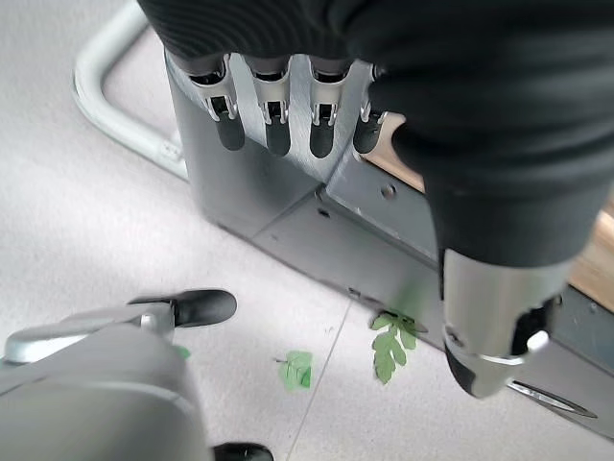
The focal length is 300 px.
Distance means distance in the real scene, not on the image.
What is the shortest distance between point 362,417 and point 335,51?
0.700 meters

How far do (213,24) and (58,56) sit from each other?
2.377 feet

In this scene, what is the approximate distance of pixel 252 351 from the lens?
1.948 ft

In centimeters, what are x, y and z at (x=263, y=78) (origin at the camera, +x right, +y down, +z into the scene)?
(-2.1, -7.3, 13.1)

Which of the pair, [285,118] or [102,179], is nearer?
[285,118]

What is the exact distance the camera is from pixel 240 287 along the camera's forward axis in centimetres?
59.6

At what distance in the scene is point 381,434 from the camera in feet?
2.116

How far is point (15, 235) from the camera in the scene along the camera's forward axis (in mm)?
518

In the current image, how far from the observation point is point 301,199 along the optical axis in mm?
246

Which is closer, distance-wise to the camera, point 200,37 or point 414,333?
point 200,37

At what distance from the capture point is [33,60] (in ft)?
1.785

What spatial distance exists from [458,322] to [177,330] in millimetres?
578

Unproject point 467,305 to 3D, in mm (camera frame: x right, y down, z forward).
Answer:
(42, 16, 82)

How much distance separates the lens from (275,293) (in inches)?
24.22

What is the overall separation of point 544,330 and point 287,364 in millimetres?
583

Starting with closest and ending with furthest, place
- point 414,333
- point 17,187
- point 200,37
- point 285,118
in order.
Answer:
point 200,37 → point 285,118 → point 17,187 → point 414,333

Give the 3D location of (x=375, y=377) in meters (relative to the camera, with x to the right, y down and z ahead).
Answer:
(0.137, 0.284, 0.656)

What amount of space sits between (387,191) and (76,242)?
576mm

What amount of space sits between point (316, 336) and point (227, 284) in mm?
210

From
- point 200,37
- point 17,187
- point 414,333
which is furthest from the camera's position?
point 414,333

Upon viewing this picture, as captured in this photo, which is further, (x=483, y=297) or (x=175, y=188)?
(x=175, y=188)

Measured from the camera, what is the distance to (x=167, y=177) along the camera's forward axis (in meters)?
0.587

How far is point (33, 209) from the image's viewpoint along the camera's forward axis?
52.7cm
